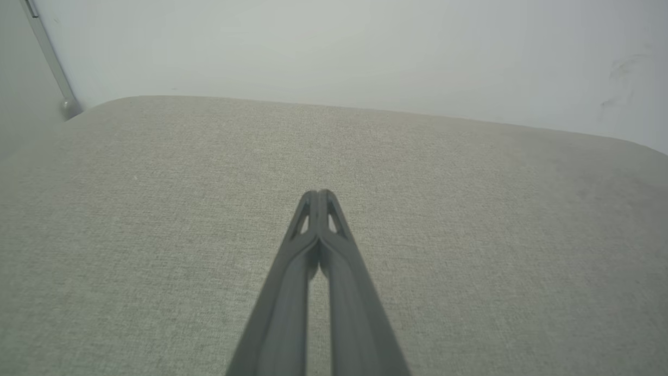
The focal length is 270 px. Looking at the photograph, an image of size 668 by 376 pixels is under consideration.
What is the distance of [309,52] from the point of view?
59.2 centimetres

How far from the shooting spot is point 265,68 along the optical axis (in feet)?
2.01

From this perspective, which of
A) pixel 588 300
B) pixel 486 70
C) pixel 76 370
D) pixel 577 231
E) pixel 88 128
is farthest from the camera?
pixel 486 70

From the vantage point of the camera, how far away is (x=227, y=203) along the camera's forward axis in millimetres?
238

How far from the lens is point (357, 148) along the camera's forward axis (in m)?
0.34

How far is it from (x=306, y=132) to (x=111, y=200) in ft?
0.74

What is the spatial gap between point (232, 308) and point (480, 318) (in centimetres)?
17.1

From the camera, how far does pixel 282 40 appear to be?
22.66 inches

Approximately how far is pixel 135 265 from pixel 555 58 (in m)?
0.86

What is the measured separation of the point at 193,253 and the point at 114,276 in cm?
5.2

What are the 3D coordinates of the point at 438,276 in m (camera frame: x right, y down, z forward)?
(0.080, 0.068, 0.207)

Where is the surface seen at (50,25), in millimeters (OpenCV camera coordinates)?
(-663, -377, 548)

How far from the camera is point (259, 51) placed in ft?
1.94

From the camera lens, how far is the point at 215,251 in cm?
20.0

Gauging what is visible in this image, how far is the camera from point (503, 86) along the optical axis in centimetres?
64.0

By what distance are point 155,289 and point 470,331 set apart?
215 millimetres

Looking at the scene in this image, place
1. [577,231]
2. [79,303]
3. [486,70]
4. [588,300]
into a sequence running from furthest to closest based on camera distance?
[486,70] > [577,231] > [588,300] > [79,303]

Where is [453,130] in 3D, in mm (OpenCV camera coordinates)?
(186, -92, 415)

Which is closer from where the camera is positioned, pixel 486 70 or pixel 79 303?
pixel 79 303

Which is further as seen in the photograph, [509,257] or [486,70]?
[486,70]

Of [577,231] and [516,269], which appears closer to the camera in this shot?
[516,269]

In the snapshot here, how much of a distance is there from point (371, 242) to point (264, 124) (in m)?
0.24

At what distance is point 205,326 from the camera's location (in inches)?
6.45
